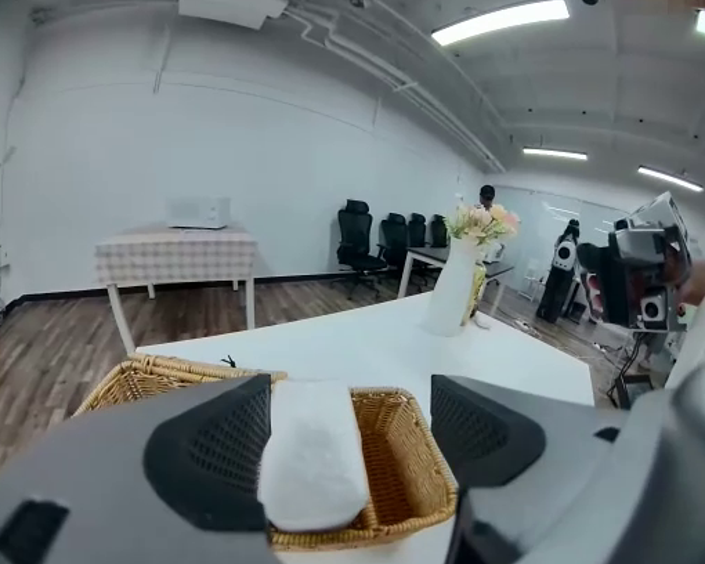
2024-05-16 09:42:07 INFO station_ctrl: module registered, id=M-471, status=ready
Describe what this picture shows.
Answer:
A gripper holds a soft-looking white object over a wicker basket on a white table, in a room with a vase of flowers, black office chairs and a table with a checked cloth.
How distant is the spot at (266, 304) from the open wicker box seen at (407, 467)? Round it. Don't use digits.
Answer:
One hundred ninety-six centimetres
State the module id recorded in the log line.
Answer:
M-471
In this image, which is closer: the spot at (360, 85) or the open wicker box seen at (407, 467)?
Answer:
The open wicker box seen at (407, 467)
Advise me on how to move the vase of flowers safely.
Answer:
Grip the body of the vase firmly, keep it upright and avoid crushing the blooms.
